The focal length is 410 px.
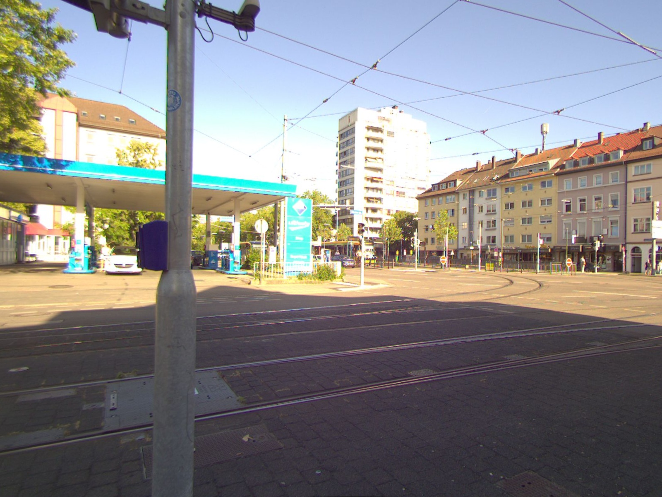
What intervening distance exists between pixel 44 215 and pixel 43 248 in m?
4.50

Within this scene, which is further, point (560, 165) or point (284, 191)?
point (560, 165)

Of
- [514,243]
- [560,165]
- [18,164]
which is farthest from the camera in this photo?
[514,243]

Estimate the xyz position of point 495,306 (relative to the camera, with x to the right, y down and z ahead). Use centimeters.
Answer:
(430, 145, 1042)

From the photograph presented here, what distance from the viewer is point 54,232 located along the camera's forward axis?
50145 millimetres

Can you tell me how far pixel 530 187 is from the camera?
215ft

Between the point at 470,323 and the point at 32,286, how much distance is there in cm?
1516

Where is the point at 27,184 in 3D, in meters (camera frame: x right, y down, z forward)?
(-16.93, -3.46, 23.87)

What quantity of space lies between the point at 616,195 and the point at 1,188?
6531 centimetres

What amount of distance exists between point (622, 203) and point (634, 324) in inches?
2209

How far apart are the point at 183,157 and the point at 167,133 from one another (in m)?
0.29

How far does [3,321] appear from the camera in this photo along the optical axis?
8.01 metres

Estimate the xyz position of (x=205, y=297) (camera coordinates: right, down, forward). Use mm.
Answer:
(-3923, 1487, 12980)

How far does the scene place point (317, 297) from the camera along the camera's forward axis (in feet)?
41.0

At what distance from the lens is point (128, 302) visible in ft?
39.3

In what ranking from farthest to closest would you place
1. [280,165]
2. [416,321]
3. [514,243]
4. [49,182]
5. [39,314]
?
[514,243] → [280,165] → [49,182] → [39,314] → [416,321]

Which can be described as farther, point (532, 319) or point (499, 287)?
point (499, 287)

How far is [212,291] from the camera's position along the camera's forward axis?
48.3ft

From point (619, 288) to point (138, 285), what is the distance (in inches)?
745

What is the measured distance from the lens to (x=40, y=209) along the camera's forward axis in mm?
49509

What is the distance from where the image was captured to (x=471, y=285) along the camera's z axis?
17183 mm

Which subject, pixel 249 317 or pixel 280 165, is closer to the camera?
pixel 249 317

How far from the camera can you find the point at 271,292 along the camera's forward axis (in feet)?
49.6
